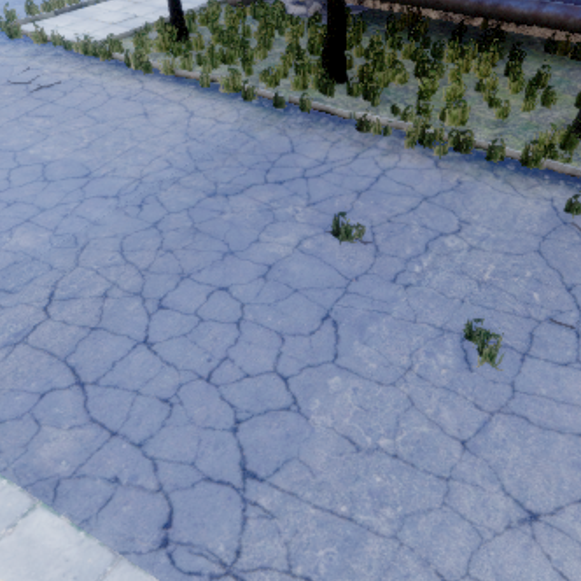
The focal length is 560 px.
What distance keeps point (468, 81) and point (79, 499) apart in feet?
39.9

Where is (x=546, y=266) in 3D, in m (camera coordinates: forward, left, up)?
(7.66, -3.59, 0.31)

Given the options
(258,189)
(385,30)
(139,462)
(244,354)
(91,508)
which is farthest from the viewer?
(385,30)

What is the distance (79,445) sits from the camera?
552 cm

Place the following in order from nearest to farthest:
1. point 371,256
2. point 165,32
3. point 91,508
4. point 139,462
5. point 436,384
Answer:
point 91,508, point 139,462, point 436,384, point 371,256, point 165,32

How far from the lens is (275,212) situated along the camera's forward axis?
346 inches

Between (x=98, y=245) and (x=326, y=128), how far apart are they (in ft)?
17.1

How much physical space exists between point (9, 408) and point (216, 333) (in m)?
2.30

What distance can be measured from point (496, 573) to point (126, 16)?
17.3m

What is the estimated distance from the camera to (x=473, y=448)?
5378mm

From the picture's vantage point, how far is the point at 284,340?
661 centimetres

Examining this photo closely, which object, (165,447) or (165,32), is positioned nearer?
(165,447)

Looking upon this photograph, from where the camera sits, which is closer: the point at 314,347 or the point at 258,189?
the point at 314,347

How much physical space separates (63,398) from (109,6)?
15.7 meters

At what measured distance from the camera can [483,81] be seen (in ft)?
41.7

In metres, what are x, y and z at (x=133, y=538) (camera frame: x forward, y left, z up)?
(4.76, 1.34, -2.14)

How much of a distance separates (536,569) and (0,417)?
529cm

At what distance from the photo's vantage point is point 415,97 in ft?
40.8

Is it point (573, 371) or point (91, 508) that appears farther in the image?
point (573, 371)

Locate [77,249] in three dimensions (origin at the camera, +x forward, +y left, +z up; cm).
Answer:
(809, 296, 55)

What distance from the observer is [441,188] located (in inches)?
369

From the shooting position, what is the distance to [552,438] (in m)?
5.45

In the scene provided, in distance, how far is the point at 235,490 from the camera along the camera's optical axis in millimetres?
5088
